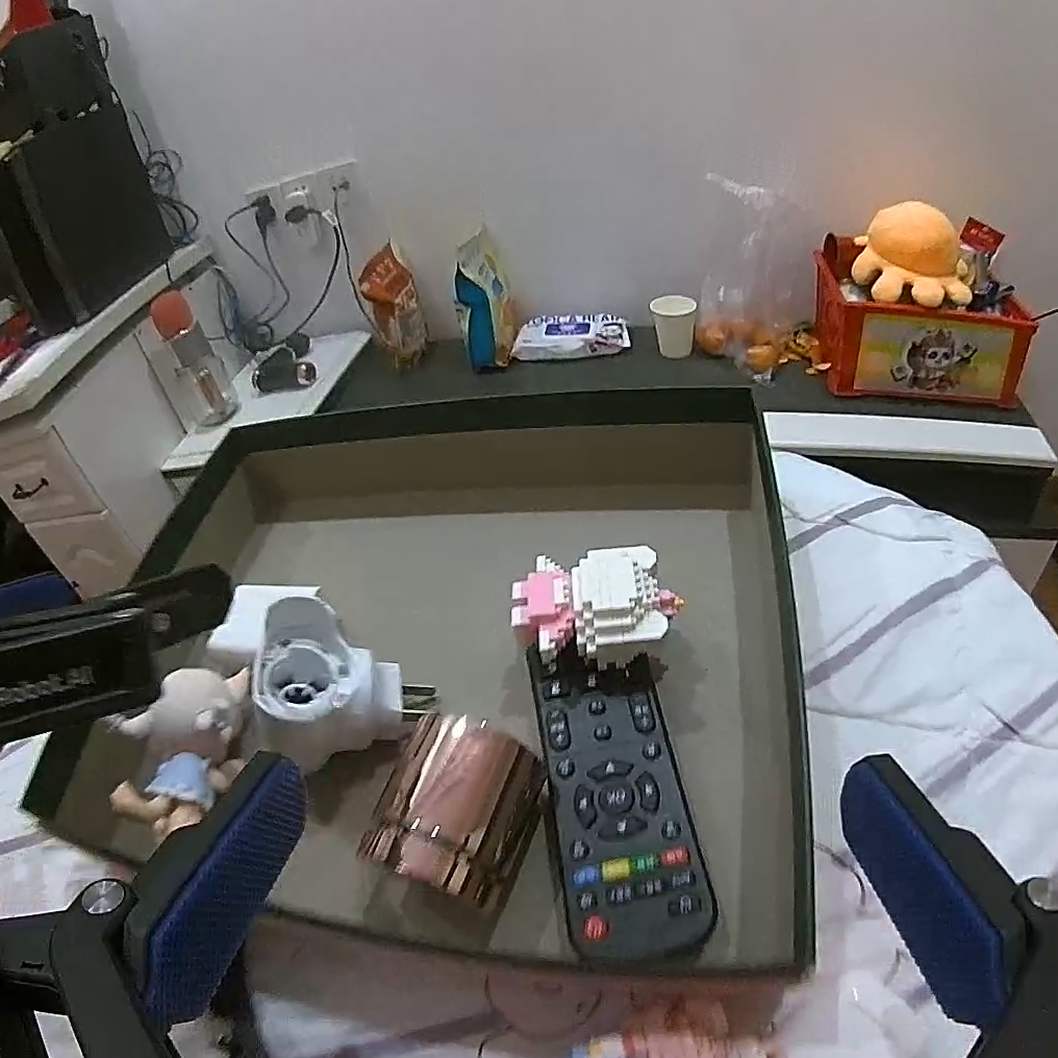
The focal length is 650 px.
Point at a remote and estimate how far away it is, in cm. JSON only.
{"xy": [635, 886], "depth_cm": 17.7}
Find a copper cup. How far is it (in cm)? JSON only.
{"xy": [456, 816], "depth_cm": 17.4}
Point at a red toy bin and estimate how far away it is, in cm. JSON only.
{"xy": [913, 351], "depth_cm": 79.7}
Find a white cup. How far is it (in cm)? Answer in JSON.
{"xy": [676, 313], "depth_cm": 94.0}
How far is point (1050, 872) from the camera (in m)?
0.161
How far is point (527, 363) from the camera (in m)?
1.028
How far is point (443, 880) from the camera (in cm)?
16.2
